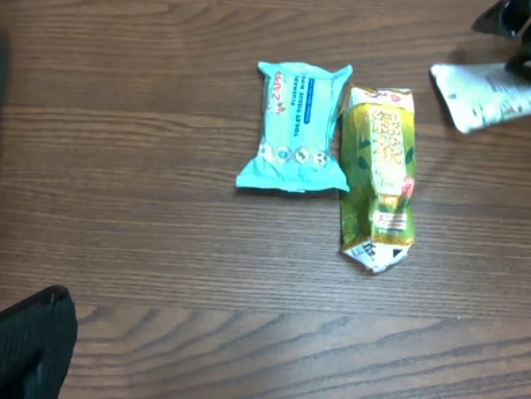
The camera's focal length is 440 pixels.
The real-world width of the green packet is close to 51 mm.
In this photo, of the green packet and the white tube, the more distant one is the white tube.
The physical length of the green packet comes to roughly 140 mm.
